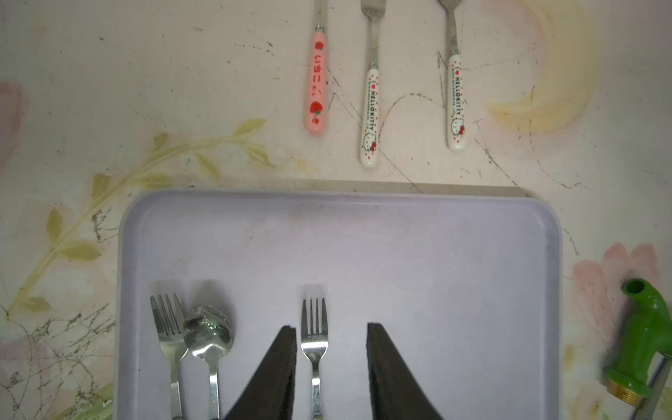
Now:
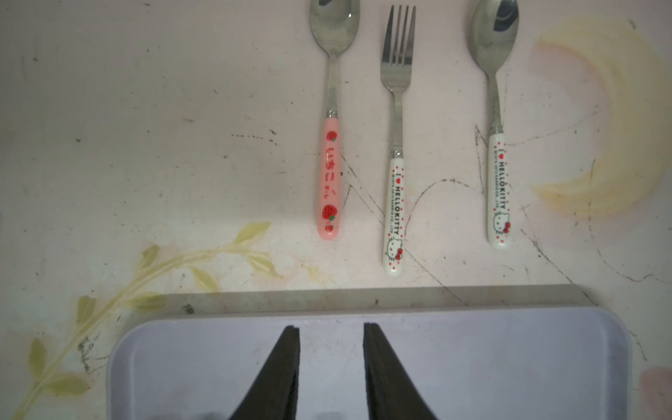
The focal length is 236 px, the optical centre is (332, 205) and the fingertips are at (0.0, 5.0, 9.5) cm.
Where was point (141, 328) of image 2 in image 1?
[150, 198]
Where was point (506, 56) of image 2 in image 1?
out of view
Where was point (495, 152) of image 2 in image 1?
[453, 70]
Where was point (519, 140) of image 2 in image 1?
[473, 66]
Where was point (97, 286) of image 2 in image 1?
[112, 165]
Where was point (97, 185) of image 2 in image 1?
[116, 78]
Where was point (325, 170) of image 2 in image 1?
[313, 73]
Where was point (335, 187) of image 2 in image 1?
[321, 88]
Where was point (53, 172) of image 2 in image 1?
[77, 64]
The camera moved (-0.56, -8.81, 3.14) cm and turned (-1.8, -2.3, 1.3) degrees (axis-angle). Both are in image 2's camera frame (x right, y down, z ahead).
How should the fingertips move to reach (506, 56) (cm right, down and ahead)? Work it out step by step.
In image 1: out of view, so can't triangulate
Depth by eye ≈ 18.1 cm
Right of the camera ≈ 13.4 cm
Down from the camera ≈ -10.7 cm
From the fingertips = (right, down, depth) - fingertips = (13.4, -10.7, 18.1) - (0.0, 5.0, 9.5) = (13.4, -15.7, 8.6) cm
Would closing now pinch that exact spot? no
